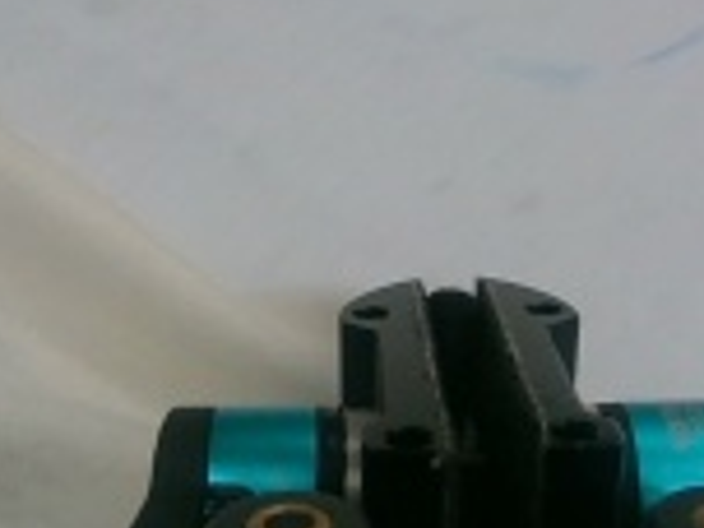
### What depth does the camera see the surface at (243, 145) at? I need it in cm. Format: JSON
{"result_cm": 15.4}

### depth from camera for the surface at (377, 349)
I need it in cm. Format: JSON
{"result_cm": 9.8}

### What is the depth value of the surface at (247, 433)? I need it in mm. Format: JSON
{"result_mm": 87}

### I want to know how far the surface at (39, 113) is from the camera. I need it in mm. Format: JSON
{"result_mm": 156}

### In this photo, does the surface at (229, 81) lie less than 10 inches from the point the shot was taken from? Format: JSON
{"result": true}

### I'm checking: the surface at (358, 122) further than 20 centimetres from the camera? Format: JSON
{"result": false}

